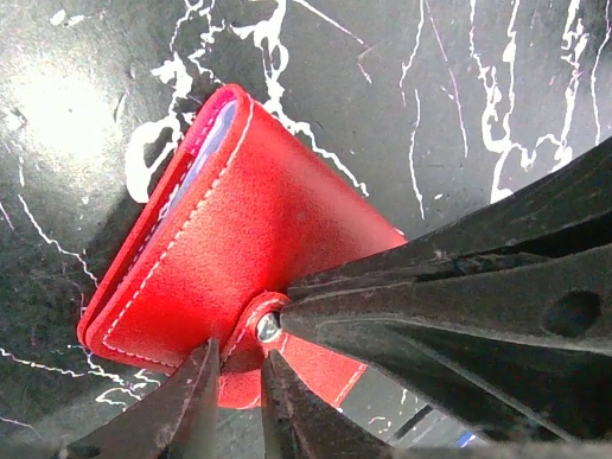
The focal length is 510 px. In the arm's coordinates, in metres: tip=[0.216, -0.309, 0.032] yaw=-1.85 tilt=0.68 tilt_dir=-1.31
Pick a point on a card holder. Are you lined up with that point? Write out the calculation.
Card holder: at (254, 220)
Spot straight below the gripper: (235, 350)
Offset right in the picture: about 0.006 m
Offset up in the picture: about 0.039 m
Picture right, in the arm's axes = (cos(yaw), sin(yaw)) = (cos(-1.85), sin(-1.85)) = (-0.276, -0.961)
Picture up, in the arm's axes = (-sin(yaw), cos(yaw)) = (0.961, -0.276)
Move = offset right * picture right + offset up * picture up = 0.006 * (-0.276, -0.961) + 0.039 * (0.961, -0.276) = (0.036, -0.017) m
New position = tip + move = (0.216, -0.309) + (0.036, -0.017) = (0.252, -0.326) m
Distance to move = sqrt(0.036^2 + (-0.017)^2) = 0.040 m
Lined up (within 0.02 m)? 0.040 >= 0.02, so no
